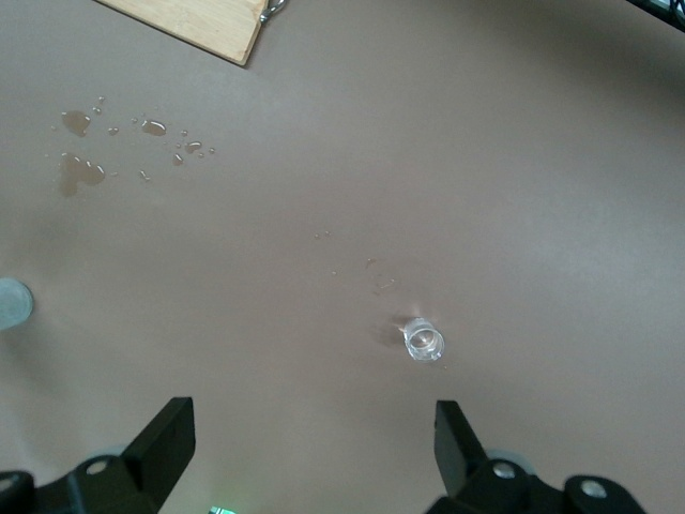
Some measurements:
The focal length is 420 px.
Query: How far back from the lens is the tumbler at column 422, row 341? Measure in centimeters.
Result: It's about 61.9 centimeters away.
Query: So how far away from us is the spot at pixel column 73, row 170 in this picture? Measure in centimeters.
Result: Close to 58.8 centimeters.
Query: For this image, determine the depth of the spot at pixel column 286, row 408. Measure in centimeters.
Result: 63.6 centimeters, roughly.
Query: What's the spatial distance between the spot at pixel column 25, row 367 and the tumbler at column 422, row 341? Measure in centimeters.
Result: 60.6 centimeters or so.
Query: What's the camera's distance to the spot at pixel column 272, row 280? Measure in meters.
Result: 0.609 meters, roughly.
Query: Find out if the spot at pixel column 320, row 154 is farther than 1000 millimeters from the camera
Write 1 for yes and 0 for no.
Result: 0
